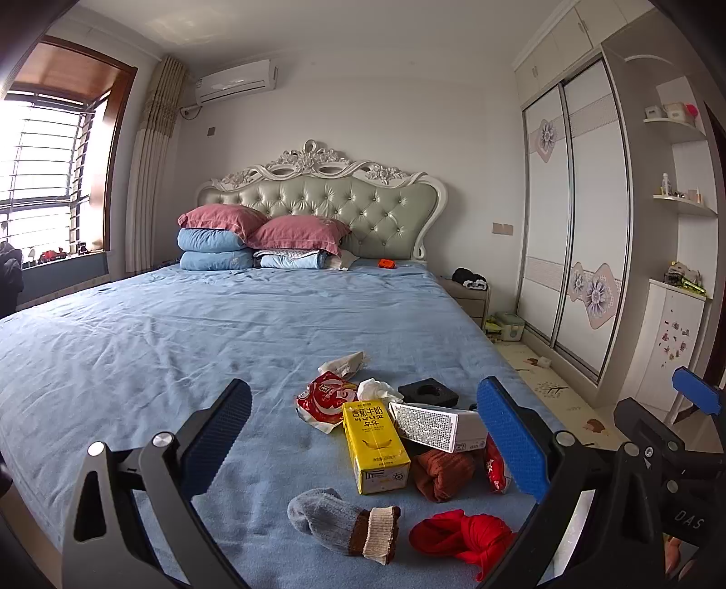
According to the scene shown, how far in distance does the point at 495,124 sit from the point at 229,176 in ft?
7.759

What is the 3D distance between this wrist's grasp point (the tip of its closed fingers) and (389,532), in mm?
128

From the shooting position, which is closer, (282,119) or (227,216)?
(227,216)

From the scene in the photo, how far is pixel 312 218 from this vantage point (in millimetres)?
1764

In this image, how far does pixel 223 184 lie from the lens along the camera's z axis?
2.068m

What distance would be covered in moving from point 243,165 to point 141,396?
2332 millimetres

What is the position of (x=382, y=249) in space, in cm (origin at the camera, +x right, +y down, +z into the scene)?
(13.6, -40.1, 207.7)

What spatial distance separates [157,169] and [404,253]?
7.489 feet

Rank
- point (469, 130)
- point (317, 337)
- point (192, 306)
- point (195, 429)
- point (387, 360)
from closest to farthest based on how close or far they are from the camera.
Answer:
point (195, 429)
point (387, 360)
point (317, 337)
point (192, 306)
point (469, 130)

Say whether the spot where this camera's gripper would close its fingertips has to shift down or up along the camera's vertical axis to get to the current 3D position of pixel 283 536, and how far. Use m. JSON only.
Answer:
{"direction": "down", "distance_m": 0.164}

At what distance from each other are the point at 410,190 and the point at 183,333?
6.062ft

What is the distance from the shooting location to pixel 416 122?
1.925 meters

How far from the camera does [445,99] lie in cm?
184.7

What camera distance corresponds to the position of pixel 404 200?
6.537ft

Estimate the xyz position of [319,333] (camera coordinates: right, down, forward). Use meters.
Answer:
(-0.110, 0.074, 0.667)

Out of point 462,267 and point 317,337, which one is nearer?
point 317,337

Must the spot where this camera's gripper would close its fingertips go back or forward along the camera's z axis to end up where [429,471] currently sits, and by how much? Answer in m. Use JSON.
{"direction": "forward", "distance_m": 0.093}

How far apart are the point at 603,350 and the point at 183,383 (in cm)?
177.0

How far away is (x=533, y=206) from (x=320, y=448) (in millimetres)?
2368

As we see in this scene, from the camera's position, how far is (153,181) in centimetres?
171.7

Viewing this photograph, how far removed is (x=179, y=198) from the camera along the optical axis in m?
2.149

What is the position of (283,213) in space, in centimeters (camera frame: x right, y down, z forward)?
(-64.0, -71.0, 207.2)

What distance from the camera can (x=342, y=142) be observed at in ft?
6.580

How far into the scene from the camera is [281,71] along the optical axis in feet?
6.071

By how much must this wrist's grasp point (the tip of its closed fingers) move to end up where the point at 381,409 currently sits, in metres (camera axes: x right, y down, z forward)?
(0.021, 0.091, 0.184)

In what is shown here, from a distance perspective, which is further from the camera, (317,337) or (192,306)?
(192,306)

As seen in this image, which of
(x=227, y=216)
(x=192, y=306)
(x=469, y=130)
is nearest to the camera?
(x=192, y=306)
